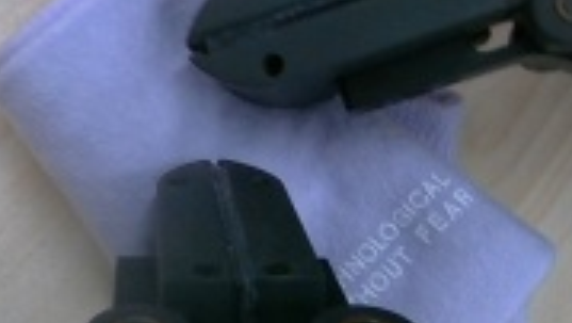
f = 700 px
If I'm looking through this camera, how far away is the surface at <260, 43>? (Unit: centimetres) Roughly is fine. 9
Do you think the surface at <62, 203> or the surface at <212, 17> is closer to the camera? surface at <212, 17>
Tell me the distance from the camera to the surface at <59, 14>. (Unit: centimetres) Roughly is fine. 10
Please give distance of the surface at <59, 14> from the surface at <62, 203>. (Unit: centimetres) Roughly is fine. 4
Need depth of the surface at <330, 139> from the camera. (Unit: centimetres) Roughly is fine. 11
